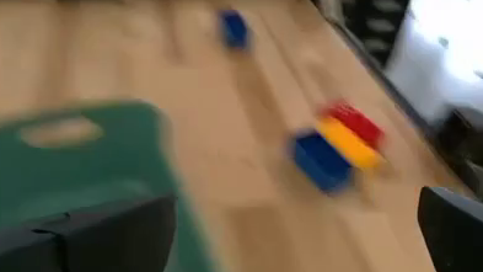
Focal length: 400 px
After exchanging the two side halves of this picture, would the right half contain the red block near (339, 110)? no
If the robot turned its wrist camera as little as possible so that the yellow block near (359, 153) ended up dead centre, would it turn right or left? right
